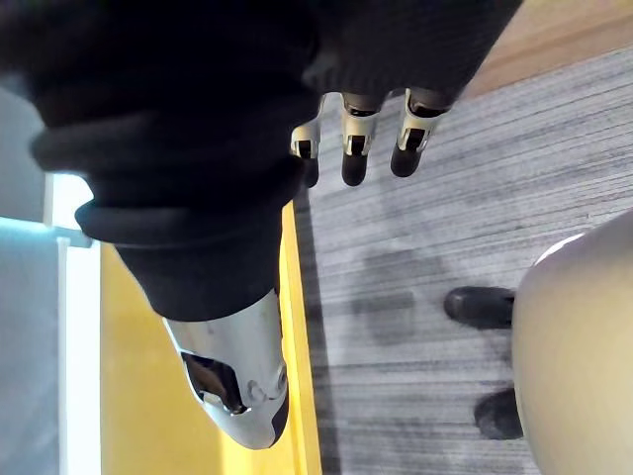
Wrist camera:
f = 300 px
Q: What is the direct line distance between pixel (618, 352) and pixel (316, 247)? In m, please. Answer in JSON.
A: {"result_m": 0.589}
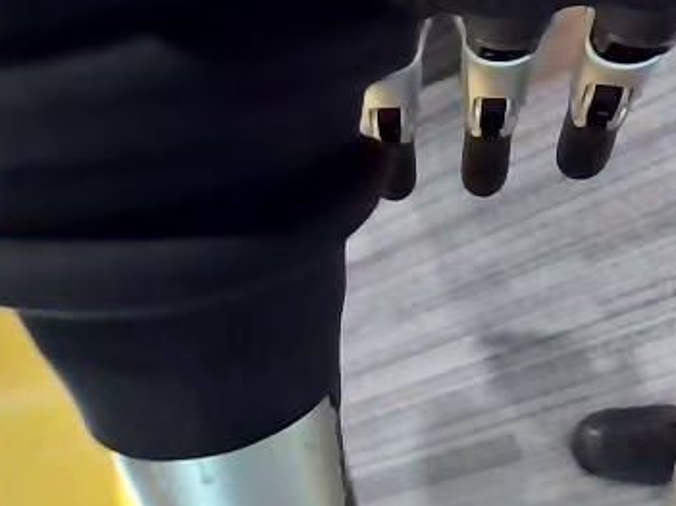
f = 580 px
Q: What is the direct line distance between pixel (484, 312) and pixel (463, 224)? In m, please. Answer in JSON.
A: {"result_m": 0.106}
